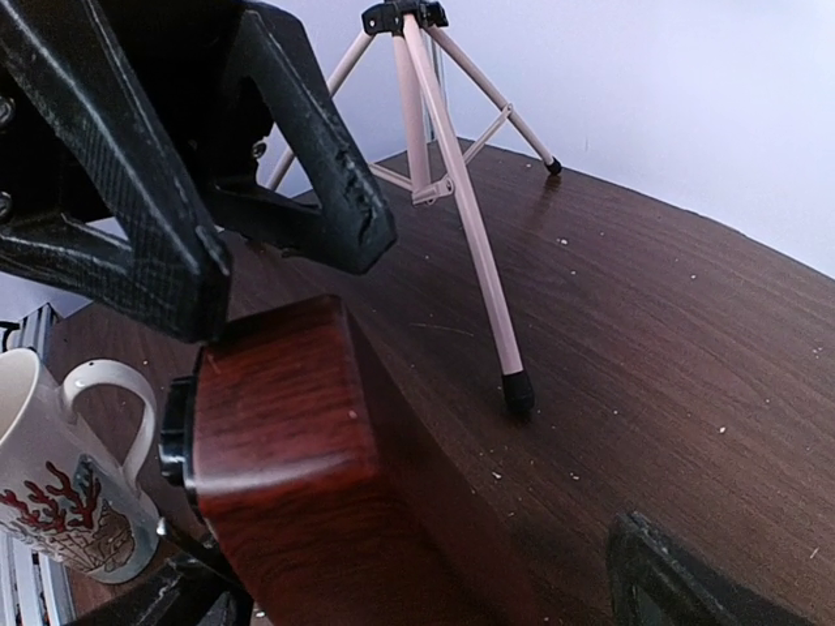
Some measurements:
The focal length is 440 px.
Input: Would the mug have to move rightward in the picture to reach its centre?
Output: yes
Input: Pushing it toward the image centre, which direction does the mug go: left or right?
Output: right
